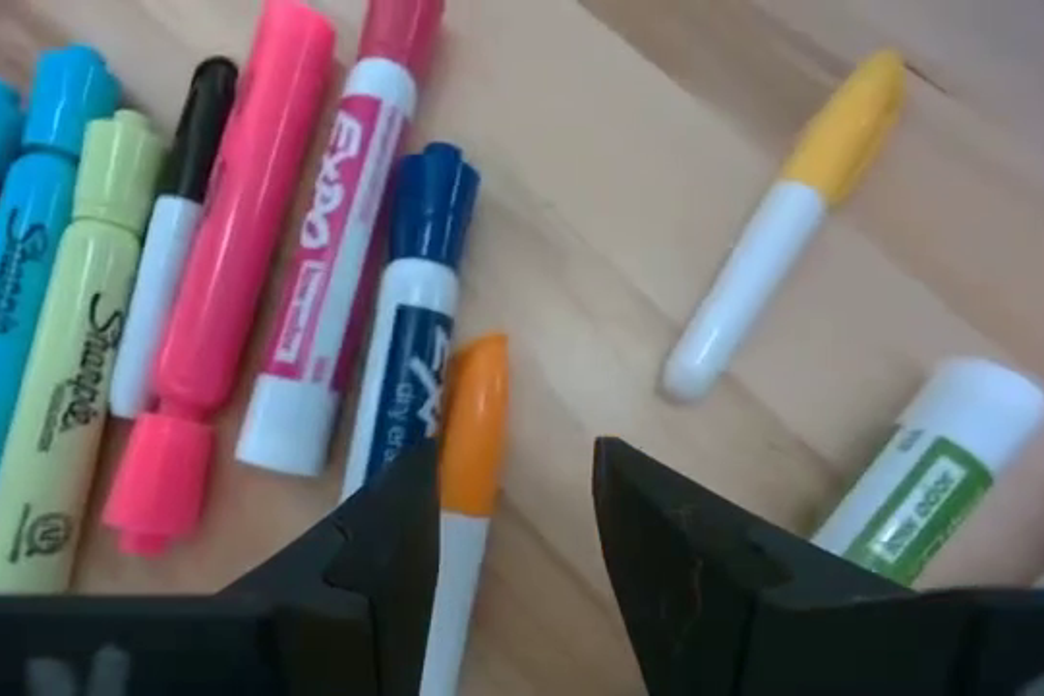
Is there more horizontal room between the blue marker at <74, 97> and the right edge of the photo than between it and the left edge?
Yes

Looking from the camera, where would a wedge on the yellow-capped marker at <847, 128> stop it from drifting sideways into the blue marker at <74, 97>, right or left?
Left

